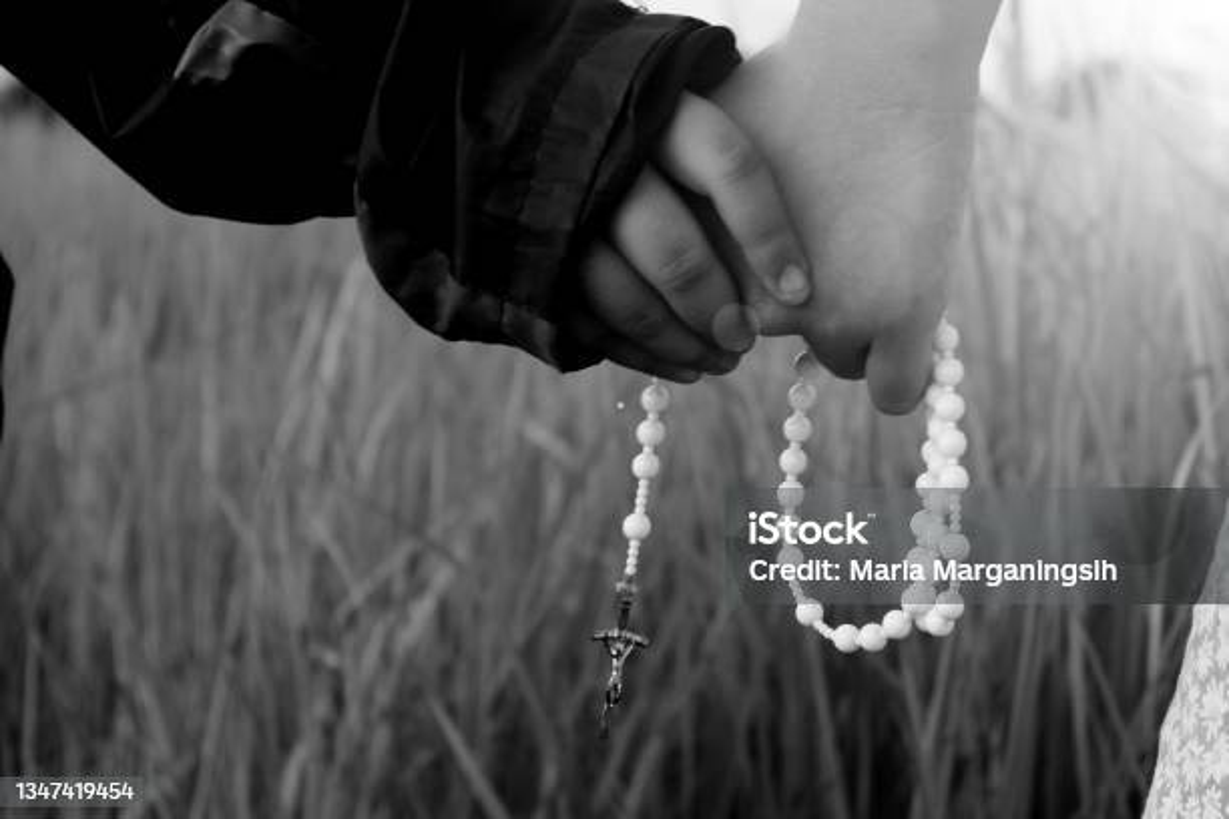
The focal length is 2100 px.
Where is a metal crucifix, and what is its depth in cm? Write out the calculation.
Location: (617, 651)
Opposite edges: (605, 735), (629, 583)
Size in pixels = √((629 - 605)² + (735 - 583)²) = 154 px
Real size ≈ 3.9 cm
Depth = focal length · real size / size in pixels = 2100 · 3.9 / 154 = 53.2 cm
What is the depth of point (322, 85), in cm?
51.6
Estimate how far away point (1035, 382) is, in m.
0.772
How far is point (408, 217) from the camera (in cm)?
49.8
